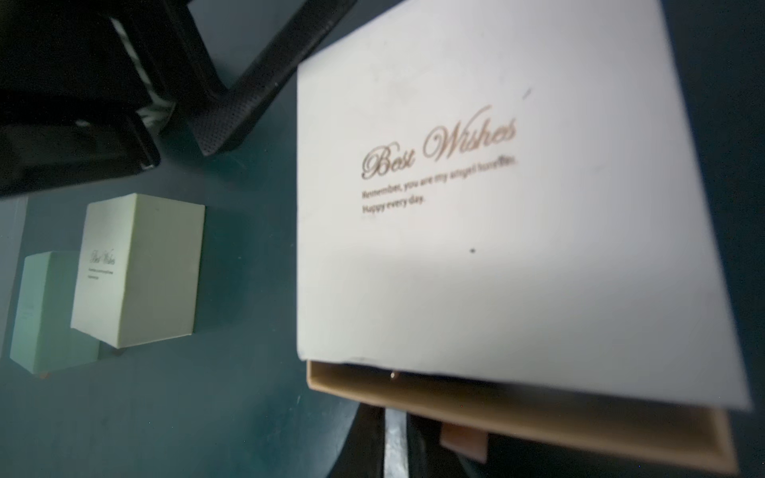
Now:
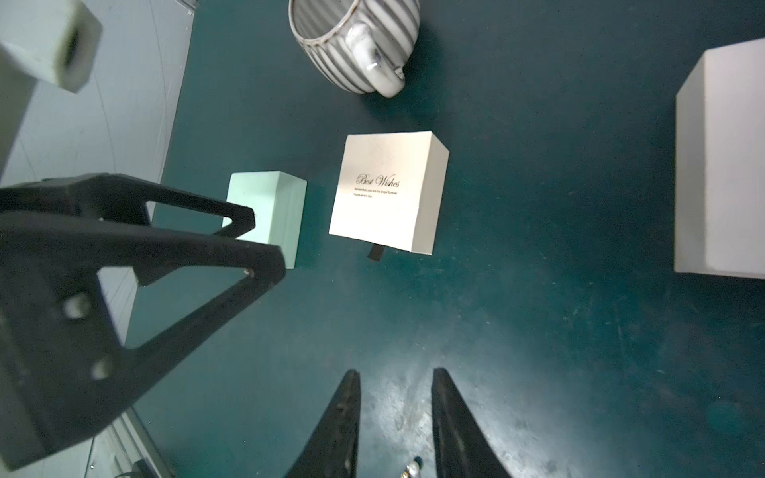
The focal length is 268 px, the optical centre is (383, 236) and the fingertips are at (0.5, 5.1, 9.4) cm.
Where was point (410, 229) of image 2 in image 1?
[117, 319]
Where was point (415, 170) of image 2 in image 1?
[124, 242]
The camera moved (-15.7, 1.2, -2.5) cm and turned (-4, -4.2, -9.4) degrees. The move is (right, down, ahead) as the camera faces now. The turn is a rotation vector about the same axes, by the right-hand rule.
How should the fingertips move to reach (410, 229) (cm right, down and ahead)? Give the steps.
Match in image 1: (117, 319)
Lens distortion: small
Without the rotation = (117, 319) rotated by (4, 4.2, 9.4) degrees = (149, 255)
Parallax in x = 149 - 410 = -261 px
Pixels from centre = 149 - 383 = -234 px
Depth = (focal length * move right - pixels from centre * move ahead) / parallax = (268 * (-15.7) - (-234) * (-2.5)) / (-261) = (-4207.6 - 585) / (-261) = -4792.6 / (-261) = 18.4 cm
Right of the camera = (x - centre x) * depth / focal length = (410 - 383) * 18.4 / 268 = 1.9 cm
Down from the camera = (y - centre y) * depth / focal length = (229 - 236) * 18.4 / 268 = -0.5 cm
Offset = (right, down, depth) - fingertips = (1.9, -0.5, 18.4) - (0.5, 5.1, 9.4) = (1.4, -5.6, 9.0) cm
Is that point where the fingertips would close? no
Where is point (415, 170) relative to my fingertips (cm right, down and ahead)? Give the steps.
Match in image 1: (124, 242)
Lens distortion: small
Without the rotation = (124, 242) rotated by (4, 4.2, 9.4) degrees = (162, 185)
Parallax in x = 162 - 415 = -253 px
Pixels from centre = 162 - 383 = -221 px
Depth = (focal length * move right - pixels from centre * move ahead) / parallax = (268 * (-15.7) - (-221) * (-2.5)) / (-253) = (-4207.6 - 552.5) / (-253) = -4760.1 / (-253) = 18.8 cm
Right of the camera: about 2.3 cm
Down from the camera: about -4.3 cm
Offset = (right, down, depth) - fingertips = (2.3, -4.3, 18.8) - (0.5, 5.1, 9.4) = (1.8, -9.4, 9.4) cm
Is that point where the fingertips would close? no
